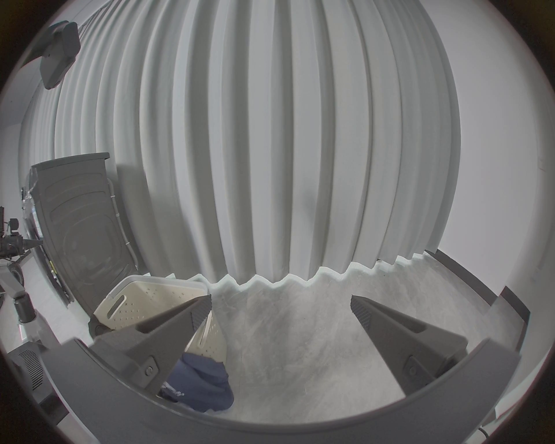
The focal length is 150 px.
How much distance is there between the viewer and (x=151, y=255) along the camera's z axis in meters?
0.744

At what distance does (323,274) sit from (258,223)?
0.549 meters

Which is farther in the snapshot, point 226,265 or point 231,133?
point 226,265

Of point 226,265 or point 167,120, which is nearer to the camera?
point 167,120

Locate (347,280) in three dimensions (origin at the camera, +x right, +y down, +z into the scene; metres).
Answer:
(0.440, 0.370, 0.867)

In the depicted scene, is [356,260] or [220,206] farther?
[356,260]

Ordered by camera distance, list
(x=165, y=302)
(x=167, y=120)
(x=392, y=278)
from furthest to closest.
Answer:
1. (x=392, y=278)
2. (x=167, y=120)
3. (x=165, y=302)

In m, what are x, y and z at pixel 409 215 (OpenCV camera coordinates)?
(0.848, -0.043, 0.777)

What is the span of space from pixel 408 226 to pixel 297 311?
2.912 ft

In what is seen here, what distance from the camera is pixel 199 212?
2.216 ft

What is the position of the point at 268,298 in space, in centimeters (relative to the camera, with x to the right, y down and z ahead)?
(-4.9, 42.0, 77.2)

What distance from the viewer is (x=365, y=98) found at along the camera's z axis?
20.32 inches

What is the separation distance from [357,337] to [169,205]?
3.641 feet

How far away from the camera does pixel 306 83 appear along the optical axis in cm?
51.7

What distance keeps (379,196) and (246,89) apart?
2.870ft

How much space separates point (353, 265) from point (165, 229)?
1196mm

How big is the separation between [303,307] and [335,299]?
0.182 metres

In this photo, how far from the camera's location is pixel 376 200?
76.1 cm

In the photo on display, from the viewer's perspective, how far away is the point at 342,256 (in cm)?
84.8

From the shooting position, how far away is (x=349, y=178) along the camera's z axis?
27.44 inches

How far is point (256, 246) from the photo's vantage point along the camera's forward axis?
2.687 feet

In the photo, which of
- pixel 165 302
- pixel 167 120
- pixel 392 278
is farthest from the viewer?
pixel 392 278

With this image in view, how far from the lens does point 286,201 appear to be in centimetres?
72.7
